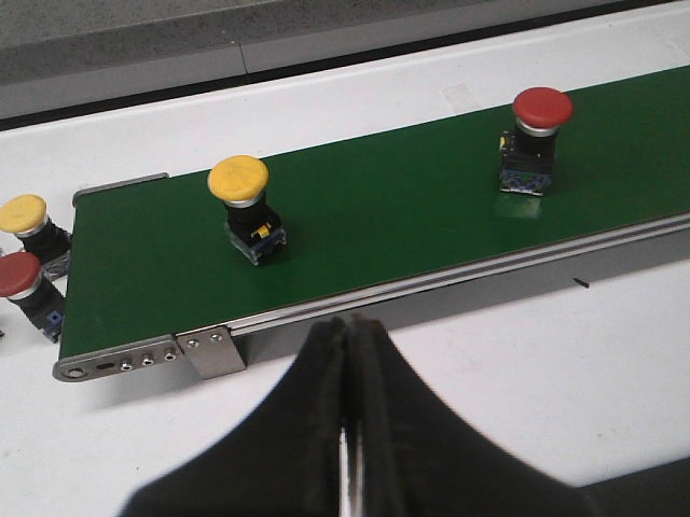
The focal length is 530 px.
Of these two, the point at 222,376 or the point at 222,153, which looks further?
the point at 222,153

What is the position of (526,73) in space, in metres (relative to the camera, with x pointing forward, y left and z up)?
(0.602, -0.205, 0.182)

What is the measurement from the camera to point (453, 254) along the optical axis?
373 mm

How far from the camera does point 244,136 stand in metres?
0.570

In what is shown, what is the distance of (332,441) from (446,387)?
33.0 cm

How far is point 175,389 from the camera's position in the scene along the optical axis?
401mm

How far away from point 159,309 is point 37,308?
112 mm

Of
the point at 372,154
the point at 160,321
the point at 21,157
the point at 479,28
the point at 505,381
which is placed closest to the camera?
the point at 160,321

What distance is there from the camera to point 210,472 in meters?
0.063

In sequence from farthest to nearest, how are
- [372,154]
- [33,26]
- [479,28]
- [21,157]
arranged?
[479,28], [21,157], [33,26], [372,154]

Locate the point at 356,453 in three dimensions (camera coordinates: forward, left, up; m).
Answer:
(0.098, -0.002, -0.040)

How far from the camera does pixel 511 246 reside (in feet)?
1.223

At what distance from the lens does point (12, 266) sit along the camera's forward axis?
1.270ft

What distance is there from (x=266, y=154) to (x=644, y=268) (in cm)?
36.4

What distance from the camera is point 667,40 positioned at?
62.2 centimetres

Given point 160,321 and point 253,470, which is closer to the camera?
point 253,470

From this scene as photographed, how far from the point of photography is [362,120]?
574 millimetres

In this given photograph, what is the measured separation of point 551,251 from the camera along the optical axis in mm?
378

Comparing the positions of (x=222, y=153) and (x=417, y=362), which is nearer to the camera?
(x=417, y=362)

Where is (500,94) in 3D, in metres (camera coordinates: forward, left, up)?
(0.585, -0.171, 0.155)

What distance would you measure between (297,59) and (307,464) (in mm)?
608

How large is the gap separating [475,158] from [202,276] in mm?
232

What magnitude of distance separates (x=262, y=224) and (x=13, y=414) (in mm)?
241
